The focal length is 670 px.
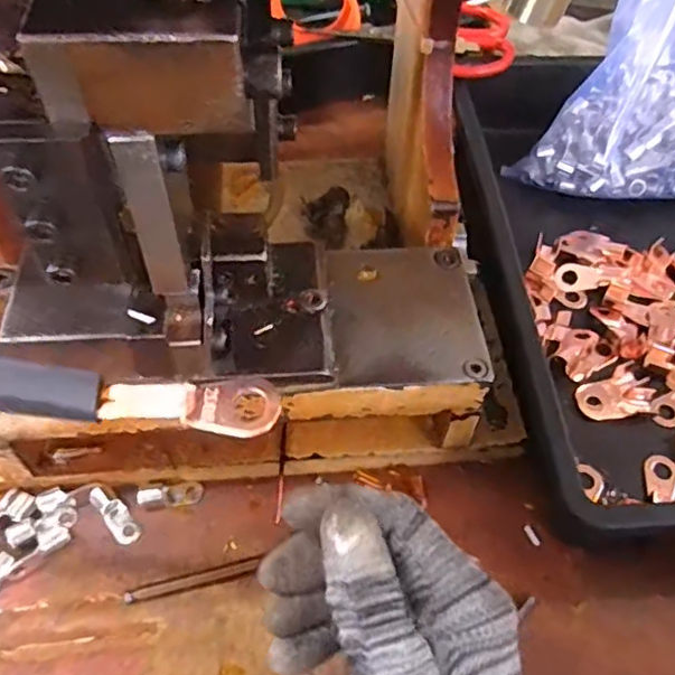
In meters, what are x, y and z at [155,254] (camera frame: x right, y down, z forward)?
(-0.061, -0.028, 0.223)

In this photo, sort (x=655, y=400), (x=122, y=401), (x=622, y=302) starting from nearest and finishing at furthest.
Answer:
(x=122, y=401) → (x=655, y=400) → (x=622, y=302)

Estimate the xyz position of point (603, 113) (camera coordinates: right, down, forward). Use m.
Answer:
(0.186, -0.156, 0.461)

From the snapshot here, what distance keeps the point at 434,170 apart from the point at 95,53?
21.5 cm

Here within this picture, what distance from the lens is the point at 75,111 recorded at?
0.182m

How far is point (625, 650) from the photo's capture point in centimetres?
31.3

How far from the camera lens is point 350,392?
302 mm

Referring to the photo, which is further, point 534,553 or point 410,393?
point 534,553

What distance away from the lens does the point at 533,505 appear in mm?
348

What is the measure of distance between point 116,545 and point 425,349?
0.183 metres

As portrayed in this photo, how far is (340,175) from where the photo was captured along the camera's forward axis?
1.594ft

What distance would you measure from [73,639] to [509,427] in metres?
0.239

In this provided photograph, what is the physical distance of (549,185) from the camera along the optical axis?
19.20 inches

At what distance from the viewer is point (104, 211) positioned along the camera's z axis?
20.5 centimetres

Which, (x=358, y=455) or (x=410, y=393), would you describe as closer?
(x=410, y=393)

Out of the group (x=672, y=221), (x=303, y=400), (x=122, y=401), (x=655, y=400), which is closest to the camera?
(x=122, y=401)

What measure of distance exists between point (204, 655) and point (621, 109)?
1.372 ft

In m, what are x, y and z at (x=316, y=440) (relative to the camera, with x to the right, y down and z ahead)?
(-0.011, 0.055, 0.357)

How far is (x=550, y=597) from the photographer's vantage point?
32.5 centimetres

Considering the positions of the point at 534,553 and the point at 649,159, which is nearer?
the point at 534,553

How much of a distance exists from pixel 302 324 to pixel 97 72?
155 mm

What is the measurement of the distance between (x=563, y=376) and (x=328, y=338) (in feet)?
0.548

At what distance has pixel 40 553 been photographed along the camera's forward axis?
0.329m
